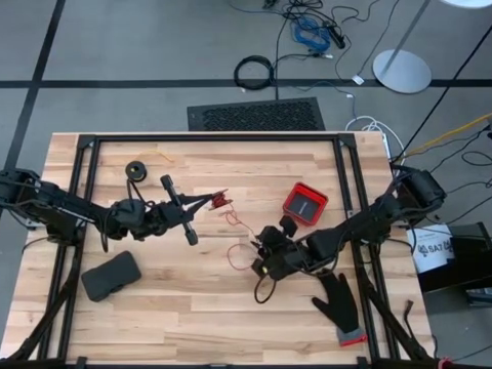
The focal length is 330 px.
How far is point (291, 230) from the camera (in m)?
0.931
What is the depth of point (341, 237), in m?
0.740
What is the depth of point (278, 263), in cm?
77.8
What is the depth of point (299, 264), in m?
0.788
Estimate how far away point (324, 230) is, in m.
0.765
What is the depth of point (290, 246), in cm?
85.4
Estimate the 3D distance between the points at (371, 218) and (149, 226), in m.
0.497
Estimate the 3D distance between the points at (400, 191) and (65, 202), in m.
0.739
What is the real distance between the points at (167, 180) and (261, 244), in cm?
29.8
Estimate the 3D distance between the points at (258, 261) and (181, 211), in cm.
25.5
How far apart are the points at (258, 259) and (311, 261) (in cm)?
14.9
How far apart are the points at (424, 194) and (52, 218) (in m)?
0.872
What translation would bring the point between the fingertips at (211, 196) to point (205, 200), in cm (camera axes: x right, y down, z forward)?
-1.5, 1.0, -0.8
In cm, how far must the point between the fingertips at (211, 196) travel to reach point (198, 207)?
4.4
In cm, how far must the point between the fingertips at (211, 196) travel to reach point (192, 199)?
5.0
